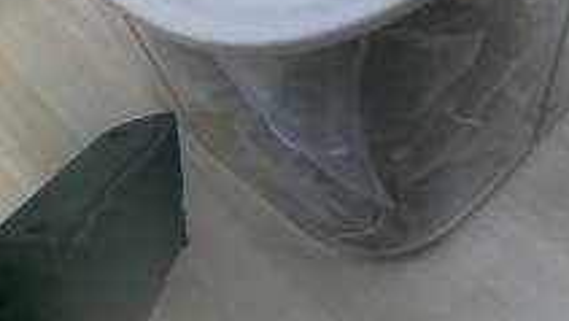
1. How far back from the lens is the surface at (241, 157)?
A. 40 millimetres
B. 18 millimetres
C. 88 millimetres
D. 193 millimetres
D
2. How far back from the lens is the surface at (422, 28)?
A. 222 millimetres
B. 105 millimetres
B
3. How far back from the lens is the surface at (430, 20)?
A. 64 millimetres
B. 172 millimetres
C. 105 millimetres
C
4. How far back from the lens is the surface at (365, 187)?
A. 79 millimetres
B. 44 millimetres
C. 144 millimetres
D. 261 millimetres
C
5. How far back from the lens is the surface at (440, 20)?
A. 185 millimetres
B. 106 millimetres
B
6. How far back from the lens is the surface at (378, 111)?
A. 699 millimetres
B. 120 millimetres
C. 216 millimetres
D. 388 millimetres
B
